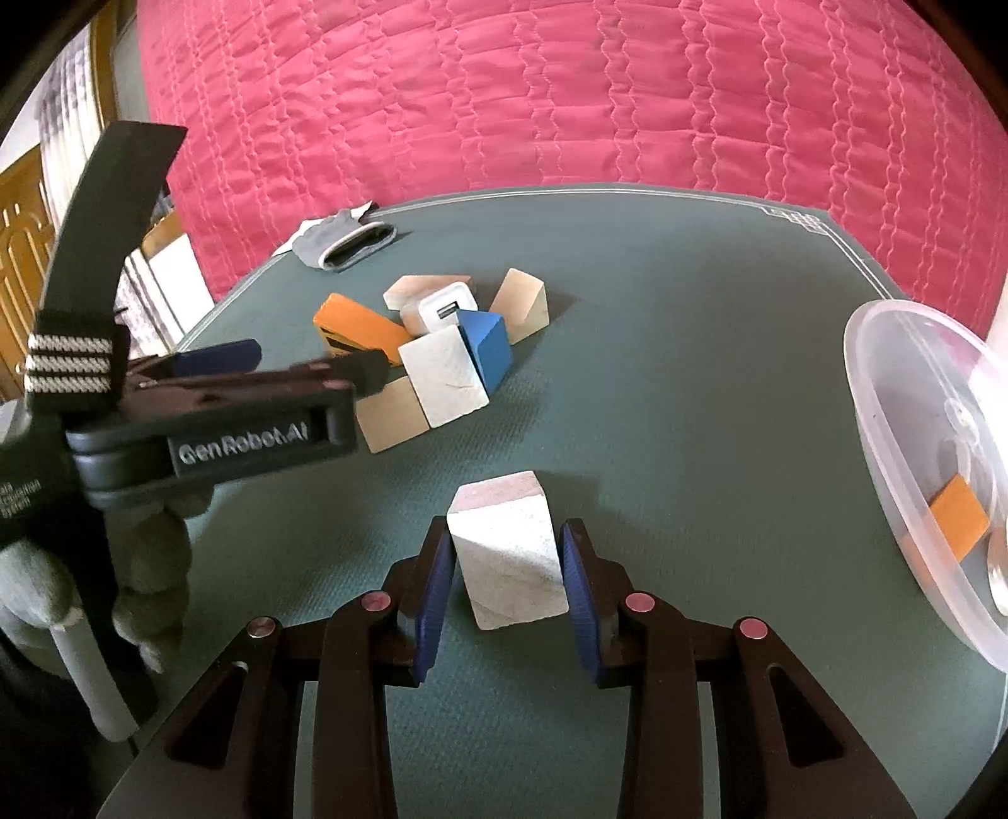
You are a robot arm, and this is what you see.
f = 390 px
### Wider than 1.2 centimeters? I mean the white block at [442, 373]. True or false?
True.

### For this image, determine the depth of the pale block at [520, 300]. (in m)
It's roughly 0.20 meters from the lens.

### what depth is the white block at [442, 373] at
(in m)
Depth: 0.18 meters.

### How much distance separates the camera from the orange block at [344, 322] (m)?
0.20 meters or so.

